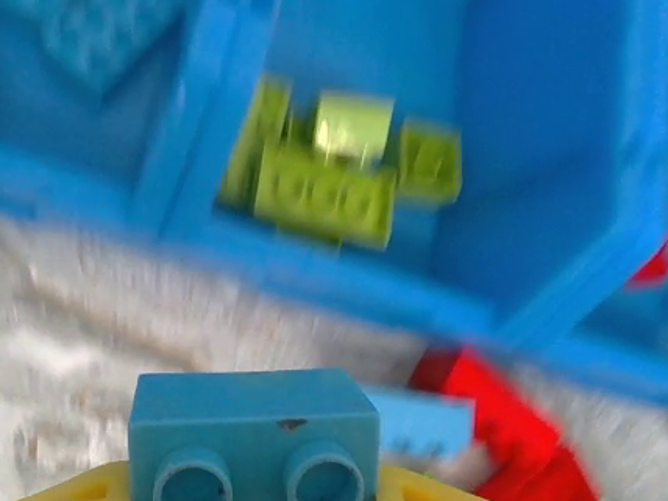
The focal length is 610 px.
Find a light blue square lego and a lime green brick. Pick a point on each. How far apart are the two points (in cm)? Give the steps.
Light blue square lego: pixel (256, 465), depth: about 7.7 cm
Lime green brick: pixel (328, 200), depth: about 27.4 cm
Difference in the image plane: about 6.7 cm
Depth difference = 27.4 - 7.7 = 19.7 cm
Distance = sqrt(difference in the image plane^2 + depth difference^2) = sqrt(6.7^2 + 19.7^2) = 20.8 cm
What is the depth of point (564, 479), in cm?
28.6
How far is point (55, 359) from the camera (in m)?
0.250
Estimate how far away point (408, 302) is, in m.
0.241
